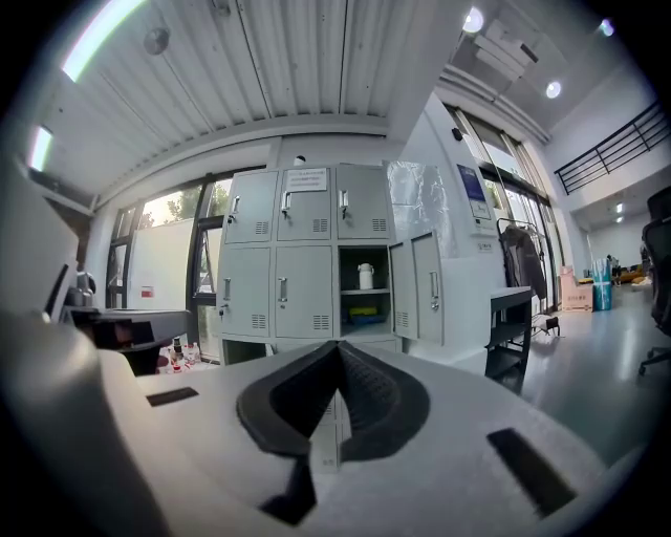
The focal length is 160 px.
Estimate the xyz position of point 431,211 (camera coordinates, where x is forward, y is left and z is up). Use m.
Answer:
(0.831, -0.563, 0.322)

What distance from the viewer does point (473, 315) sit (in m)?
0.636

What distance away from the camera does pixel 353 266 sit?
0.882 m

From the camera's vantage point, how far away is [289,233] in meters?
0.733

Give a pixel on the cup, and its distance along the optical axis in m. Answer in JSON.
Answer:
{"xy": [365, 276], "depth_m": 0.788}

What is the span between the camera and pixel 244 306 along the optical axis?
0.675 meters

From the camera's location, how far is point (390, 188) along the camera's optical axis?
2.666 ft

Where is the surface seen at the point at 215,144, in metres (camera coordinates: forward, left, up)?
(1.207, 1.313, 1.316)

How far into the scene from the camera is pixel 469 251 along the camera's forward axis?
1240mm

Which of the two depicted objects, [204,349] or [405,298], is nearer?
[405,298]

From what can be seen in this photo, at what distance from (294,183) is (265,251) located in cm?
39.2

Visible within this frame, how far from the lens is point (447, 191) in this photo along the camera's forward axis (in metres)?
1.303

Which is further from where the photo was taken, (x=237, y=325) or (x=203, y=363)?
(x=203, y=363)

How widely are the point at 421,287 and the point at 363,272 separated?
0.304m

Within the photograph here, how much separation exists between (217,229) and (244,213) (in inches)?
43.75

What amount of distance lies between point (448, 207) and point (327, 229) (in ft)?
2.583

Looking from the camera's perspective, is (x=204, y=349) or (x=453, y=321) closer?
(x=453, y=321)

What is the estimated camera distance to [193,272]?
1342mm
